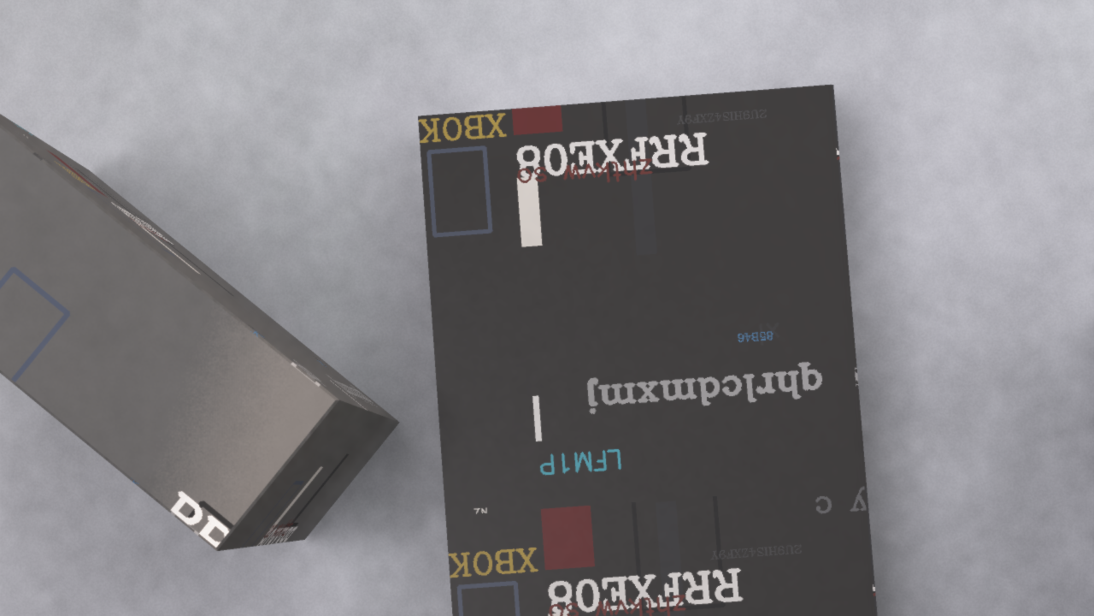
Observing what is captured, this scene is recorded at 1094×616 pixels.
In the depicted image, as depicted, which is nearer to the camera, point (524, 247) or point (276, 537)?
point (276, 537)

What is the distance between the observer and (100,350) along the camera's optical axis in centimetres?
74.8

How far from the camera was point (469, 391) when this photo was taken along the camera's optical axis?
927 mm

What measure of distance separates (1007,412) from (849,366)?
0.241 ft

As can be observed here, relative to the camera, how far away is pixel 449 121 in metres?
0.935

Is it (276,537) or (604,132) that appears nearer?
(276,537)

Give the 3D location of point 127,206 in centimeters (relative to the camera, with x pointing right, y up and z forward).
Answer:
(-15.5, 3.7, 91.7)

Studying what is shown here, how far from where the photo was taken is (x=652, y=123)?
0.933 meters

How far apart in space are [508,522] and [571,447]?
0.036 meters

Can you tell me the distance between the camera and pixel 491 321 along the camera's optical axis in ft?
3.047

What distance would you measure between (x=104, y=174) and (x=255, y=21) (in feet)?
0.276

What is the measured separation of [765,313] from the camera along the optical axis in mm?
926

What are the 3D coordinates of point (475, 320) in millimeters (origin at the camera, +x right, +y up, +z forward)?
(-27, -5, 929)

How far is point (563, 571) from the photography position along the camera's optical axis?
92.1 centimetres

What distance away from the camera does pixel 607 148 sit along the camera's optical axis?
36.72 inches

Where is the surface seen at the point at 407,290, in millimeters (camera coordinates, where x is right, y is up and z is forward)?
(-54, 7, 964)

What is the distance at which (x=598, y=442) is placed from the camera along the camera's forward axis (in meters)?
0.924

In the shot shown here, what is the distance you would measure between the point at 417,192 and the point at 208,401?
0.782 feet

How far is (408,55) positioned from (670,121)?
11.1 cm

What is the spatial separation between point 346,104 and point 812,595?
0.856 ft
